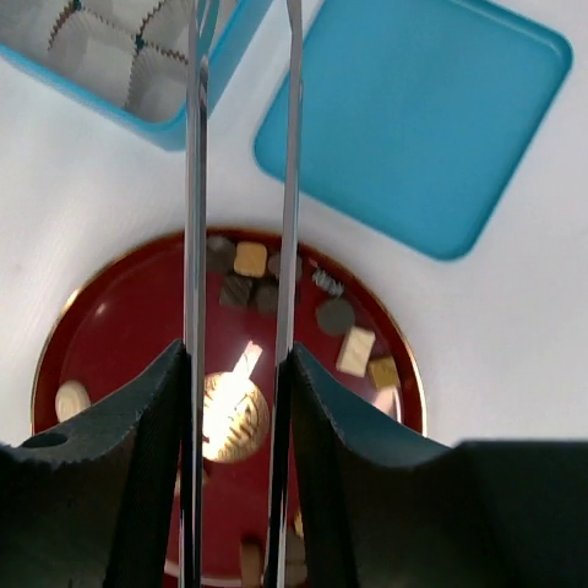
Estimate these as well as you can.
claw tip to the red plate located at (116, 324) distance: 25.8cm
